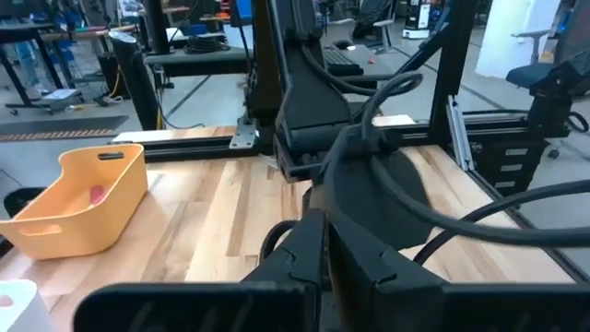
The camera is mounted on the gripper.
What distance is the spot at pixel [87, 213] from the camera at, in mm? 366 mm.
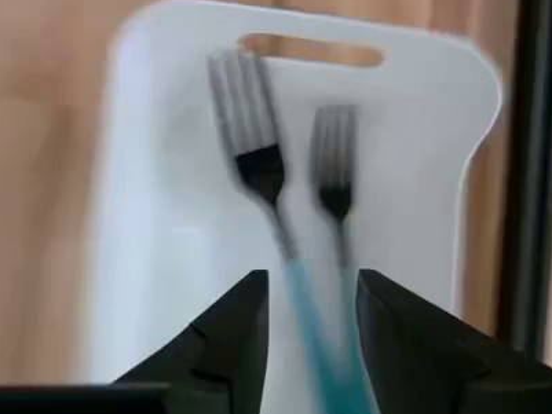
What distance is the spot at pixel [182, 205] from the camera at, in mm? 218 mm.
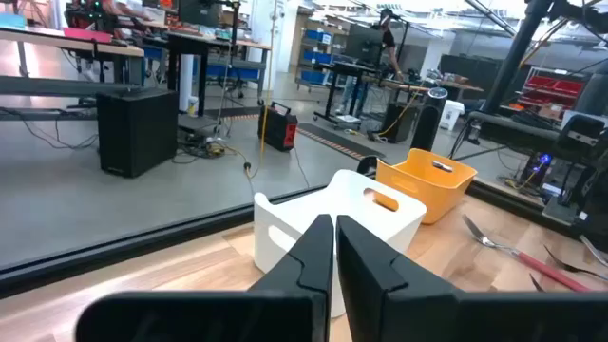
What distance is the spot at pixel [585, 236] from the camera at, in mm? 578 mm.
